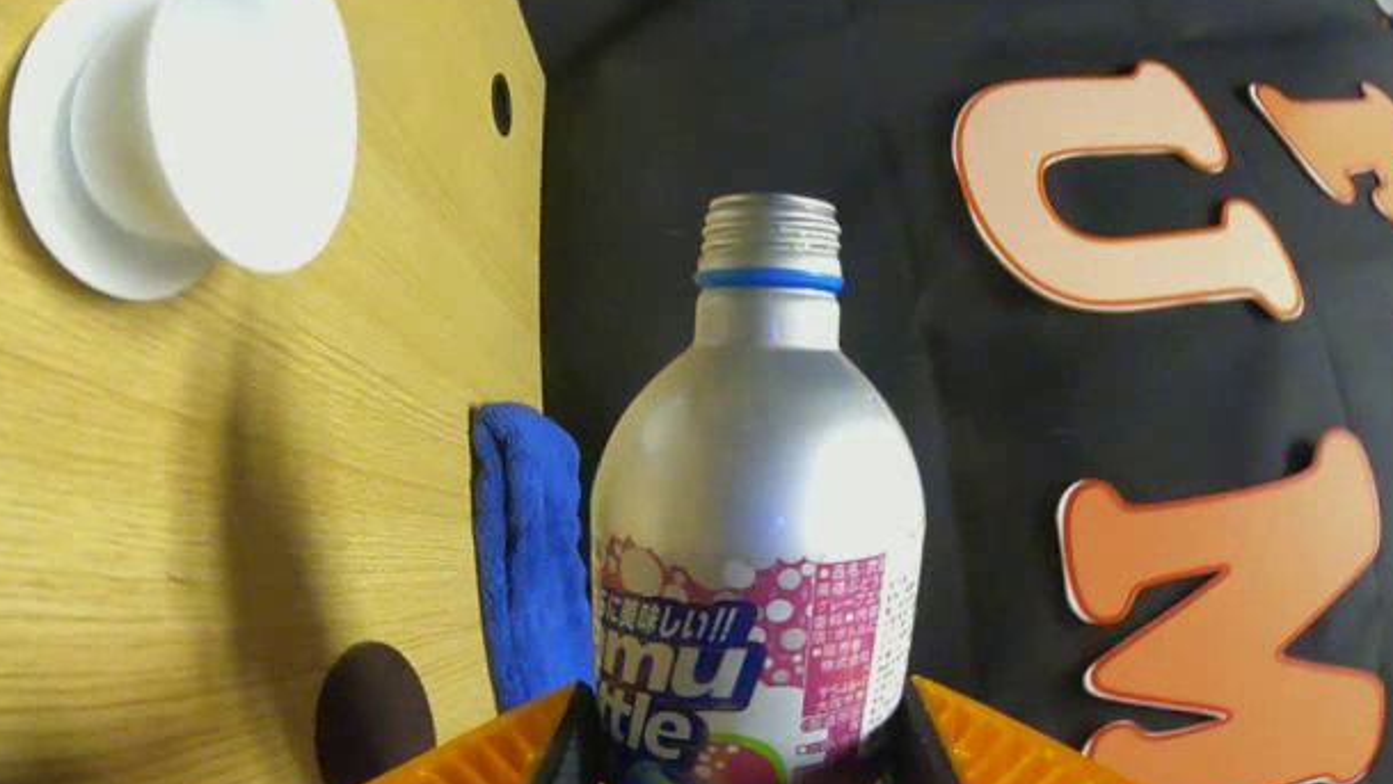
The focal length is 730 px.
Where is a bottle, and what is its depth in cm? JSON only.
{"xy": [758, 604], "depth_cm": 10.3}
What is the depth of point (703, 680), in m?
0.10
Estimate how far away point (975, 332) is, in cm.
49.6
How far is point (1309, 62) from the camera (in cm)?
60.0
